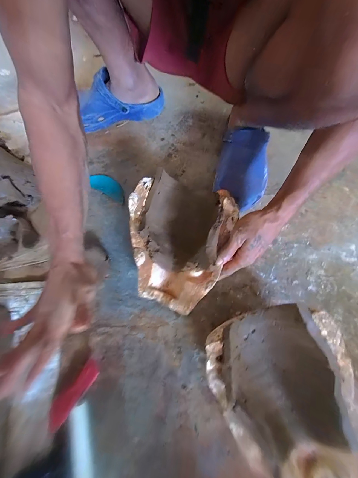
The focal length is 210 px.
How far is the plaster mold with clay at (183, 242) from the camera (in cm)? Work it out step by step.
Endpoints: (180, 182), (180, 314)
Actual span ~ 24.4 cm
Span in the image = 314 - 182 = 132 px
Depth = focal length * actual span / span in the image = 210 * 24.4 / 132 = 38.8 cm
